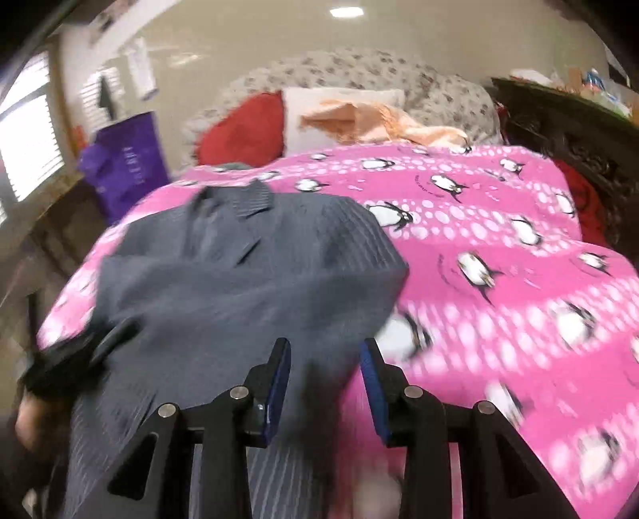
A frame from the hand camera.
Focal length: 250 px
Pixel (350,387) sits 12.8 cm from the camera.
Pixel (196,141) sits 76.0 cm from the camera.
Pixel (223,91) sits 73.4 cm from the camera.
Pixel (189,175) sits 41.2 cm from the camera.
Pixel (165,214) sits 30.5 cm from the camera.
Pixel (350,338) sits 14.7 cm from the camera.
